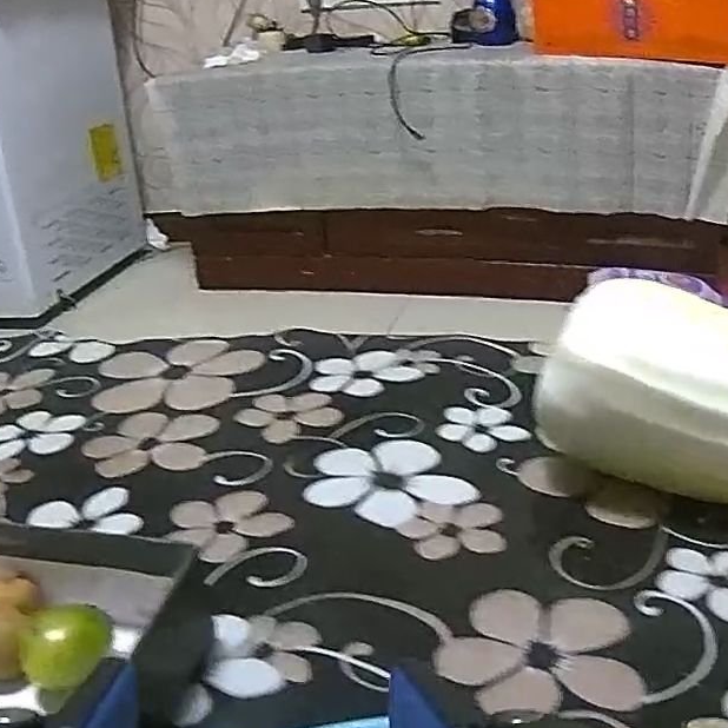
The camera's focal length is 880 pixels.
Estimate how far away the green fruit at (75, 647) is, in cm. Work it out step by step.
True span ≈ 3.2 cm
Endpoints: (20, 647), (111, 647)
Span in pixels = 111 − 20 = 91 px
Distance = focal length × true span ÷ span in pixels = 880 × 3.2 ÷ 91 = 30.9 cm
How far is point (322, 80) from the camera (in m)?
1.635
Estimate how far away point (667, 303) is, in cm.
33.9
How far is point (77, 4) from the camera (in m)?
1.905
